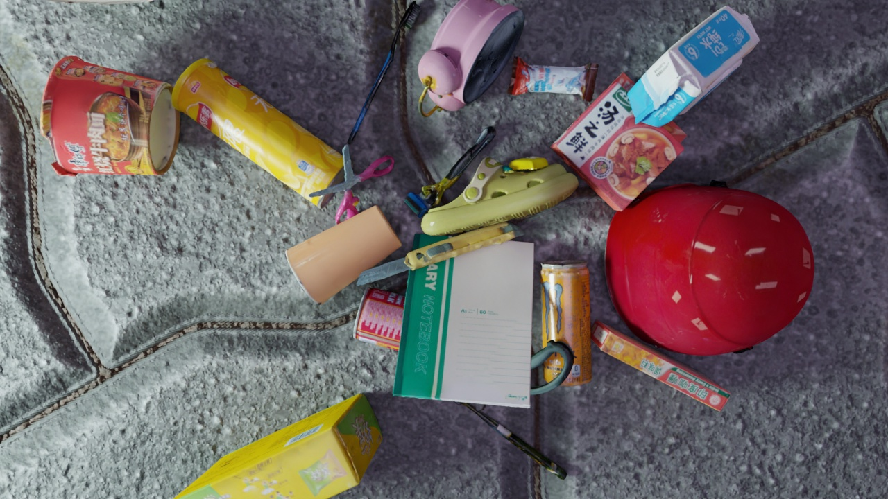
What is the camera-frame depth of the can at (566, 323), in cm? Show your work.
Opposite edges: (564, 261), (567, 385)
Physical size across the view ≈ 15.0 cm
Size in the image = sqrt((567 - 564)^2 + (385 - 261)^2) = 124 px
Focal length ≈ 640 px
Distance = focal length * physical size / size in the image = 640 * 15.0 / 124 = 77.4 cm
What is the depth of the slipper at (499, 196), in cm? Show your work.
Opposite edges: (421, 220), (578, 182)
Physical size across the view ≈ 18.9 cm
Size in the image = sqrt((578 - 421)^2 + (220 - 182)^2) = 162 px
Distance = focal length * physical size / size in the image = 640 * 18.9 / 162 = 74.7 cm
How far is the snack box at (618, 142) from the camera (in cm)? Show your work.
Opposite edges: (598, 196), (673, 122)
Physical size across the view ≈ 12.4 cm
Size in the image = sqrt((673 - 598)^2 + (196 - 122)^2) = 105 px
Distance = focal length * physical size / size in the image = 640 * 12.4 / 105 = 75.6 cm
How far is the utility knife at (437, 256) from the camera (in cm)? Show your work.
Opposite edges: (359, 276), (517, 227)
Physical size across the view ≈ 19.9 cm
Size in the image = sqrt((517 - 359)^2 + (276 - 227)^2) = 165 px
Distance = focal length * physical size / size in the image = 640 * 19.9 / 165 = 77.2 cm
